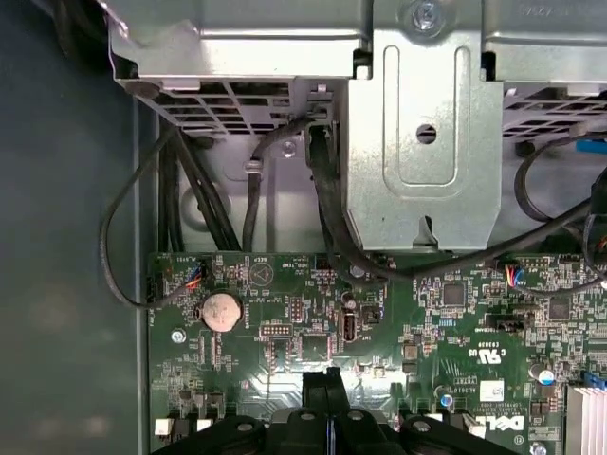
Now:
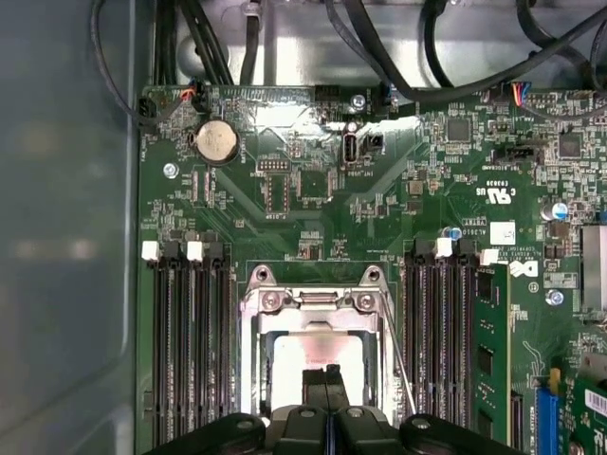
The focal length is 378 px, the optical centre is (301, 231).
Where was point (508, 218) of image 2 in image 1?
[498, 377]
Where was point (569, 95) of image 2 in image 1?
[561, 259]
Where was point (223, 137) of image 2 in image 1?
[228, 311]
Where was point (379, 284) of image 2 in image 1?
hidden
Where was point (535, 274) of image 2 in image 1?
[520, 428]
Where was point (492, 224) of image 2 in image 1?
[482, 382]
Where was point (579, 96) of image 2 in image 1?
[572, 259]
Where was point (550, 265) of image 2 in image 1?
[535, 420]
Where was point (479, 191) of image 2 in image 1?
[471, 353]
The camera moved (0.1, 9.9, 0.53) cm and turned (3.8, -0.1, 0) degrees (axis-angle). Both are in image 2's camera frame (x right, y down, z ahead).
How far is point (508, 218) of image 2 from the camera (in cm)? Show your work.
In image 1: (498, 377)
Lens distortion: small
Corrected for the turn = (498, 377) rotated by (-3.8, 0.1, 0) degrees = (504, 407)
Shift in y = 407 - 218 = 189 px
Pixels from centre = 407 - 231 = 176 px
Depth = (focal length · move down - pixels from centre · move ahead) / shift = (378 · 9.9 - 176 · 0.53) / 189 = (3742.2 - 93.28) / 189 = 3648.92 / 189 = 19.3 cm
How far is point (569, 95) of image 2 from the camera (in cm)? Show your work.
In image 1: (561, 259)
Lens distortion: small
Corrected for the turn = (561, 259) rotated by (-3.8, 0.1, 0) degrees = (564, 284)
Shift in y = 284 - 95 = 189 px
Pixels from centre = 284 - 231 = 53 px
Depth = (focal length · move down - pixels from centre · move ahead) / shift = (378 · 9.9 - 53 · 0.53) / 189 = (3742.2 - 28.09) / 189 = 3714.11 / 189 = 19.7 cm
